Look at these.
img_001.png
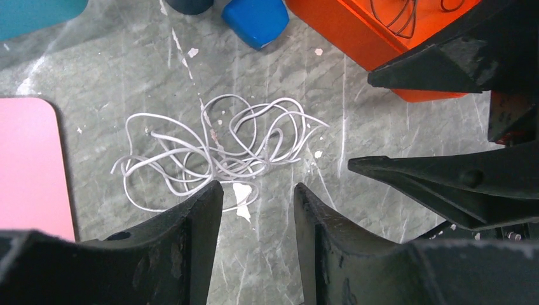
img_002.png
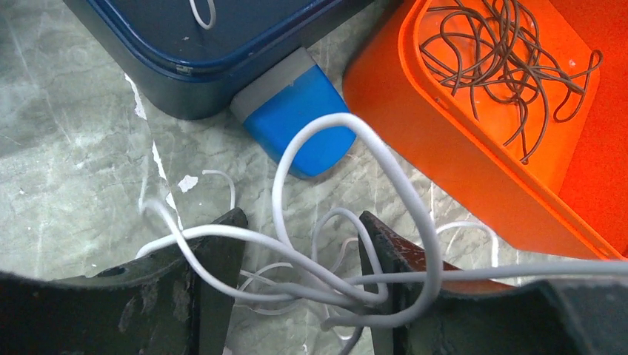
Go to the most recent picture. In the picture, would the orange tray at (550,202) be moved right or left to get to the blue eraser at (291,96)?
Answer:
left
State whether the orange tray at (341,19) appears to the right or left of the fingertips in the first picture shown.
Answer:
right
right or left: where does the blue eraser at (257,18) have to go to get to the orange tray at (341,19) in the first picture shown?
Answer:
right
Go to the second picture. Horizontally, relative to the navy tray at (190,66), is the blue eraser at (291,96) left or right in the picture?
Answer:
right
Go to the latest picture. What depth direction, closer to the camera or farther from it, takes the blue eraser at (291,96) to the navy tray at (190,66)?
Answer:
closer
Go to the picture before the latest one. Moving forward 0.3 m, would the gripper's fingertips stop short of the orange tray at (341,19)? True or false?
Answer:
False.
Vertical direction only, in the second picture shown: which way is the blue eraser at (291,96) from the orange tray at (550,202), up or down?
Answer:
up
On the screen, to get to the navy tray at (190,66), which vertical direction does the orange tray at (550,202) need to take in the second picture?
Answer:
up
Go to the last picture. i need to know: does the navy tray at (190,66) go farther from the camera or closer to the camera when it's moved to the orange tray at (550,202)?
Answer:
farther
